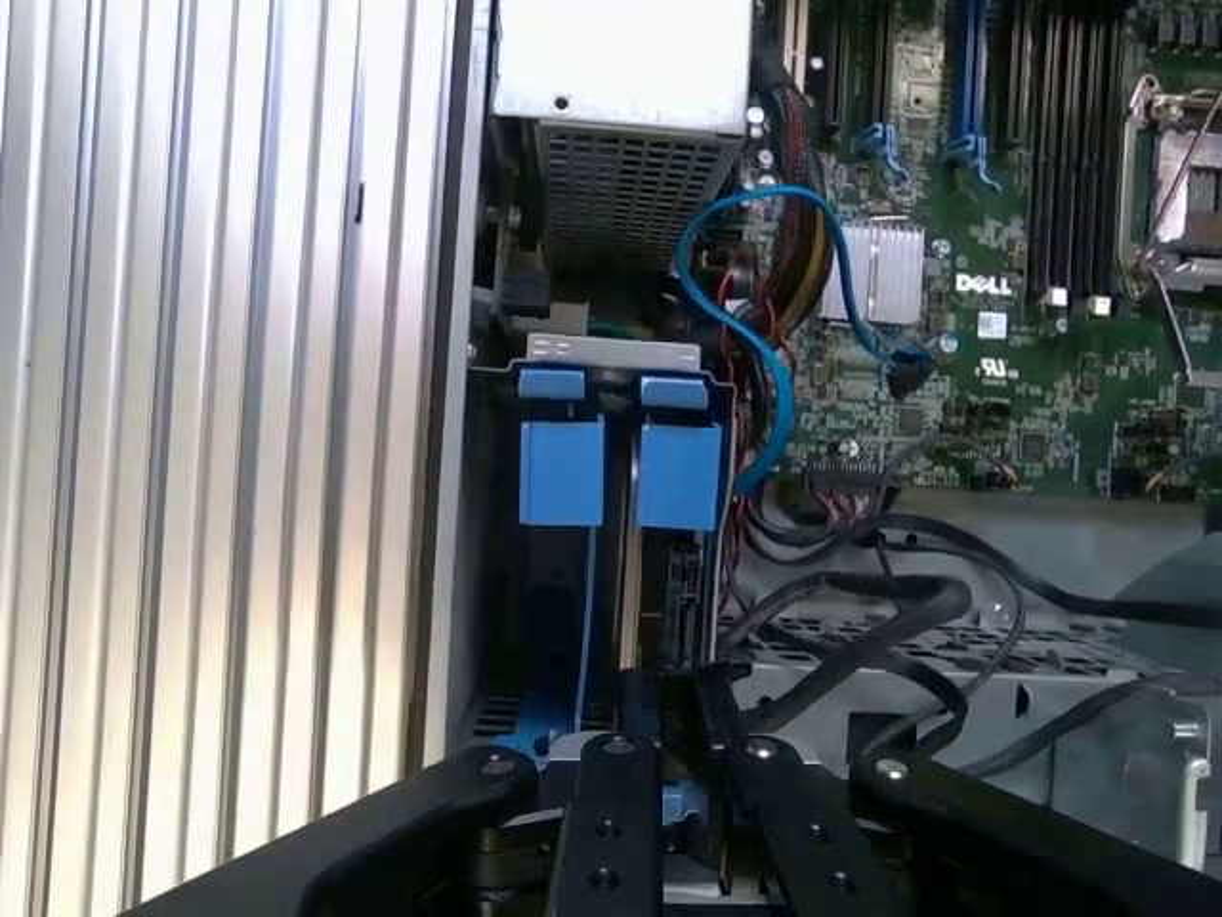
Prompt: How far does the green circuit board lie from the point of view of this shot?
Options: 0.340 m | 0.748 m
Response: 0.340 m

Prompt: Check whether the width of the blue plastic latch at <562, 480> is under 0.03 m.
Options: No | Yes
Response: Yes

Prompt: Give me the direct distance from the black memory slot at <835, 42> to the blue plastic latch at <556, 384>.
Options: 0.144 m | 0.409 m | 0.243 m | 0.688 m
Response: 0.243 m

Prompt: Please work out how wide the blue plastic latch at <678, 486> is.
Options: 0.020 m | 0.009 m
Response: 0.020 m

